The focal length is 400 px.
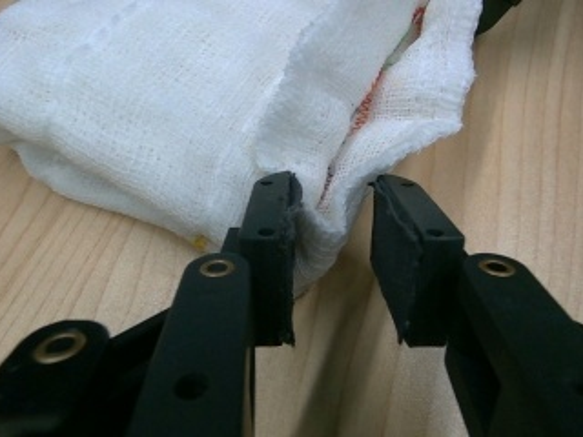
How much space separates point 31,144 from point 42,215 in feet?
0.09

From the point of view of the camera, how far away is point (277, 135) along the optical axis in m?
0.10

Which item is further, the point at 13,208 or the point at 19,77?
the point at 13,208

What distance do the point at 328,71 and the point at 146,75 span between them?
0.05 meters

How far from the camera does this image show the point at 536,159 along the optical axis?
0.12m

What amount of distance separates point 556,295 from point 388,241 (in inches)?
2.26

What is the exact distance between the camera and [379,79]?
10.5 cm

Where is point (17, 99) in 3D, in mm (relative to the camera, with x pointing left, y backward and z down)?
(75, -110, -33)

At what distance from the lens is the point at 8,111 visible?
11.1 cm

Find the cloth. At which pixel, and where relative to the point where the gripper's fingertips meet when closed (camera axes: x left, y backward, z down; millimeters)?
[148,110], offset (53, 3, -31)

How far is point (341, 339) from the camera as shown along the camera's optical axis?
0.10 m

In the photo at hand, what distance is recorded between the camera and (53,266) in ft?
0.40

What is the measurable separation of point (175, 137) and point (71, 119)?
3.2 centimetres

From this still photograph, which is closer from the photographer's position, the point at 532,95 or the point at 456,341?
the point at 456,341

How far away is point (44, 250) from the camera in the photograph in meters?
0.12

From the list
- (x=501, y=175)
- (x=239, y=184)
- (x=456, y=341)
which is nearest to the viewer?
(x=456, y=341)

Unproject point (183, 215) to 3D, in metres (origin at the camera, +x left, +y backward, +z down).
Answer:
(0.028, -0.104, -0.001)

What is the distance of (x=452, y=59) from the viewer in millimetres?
96
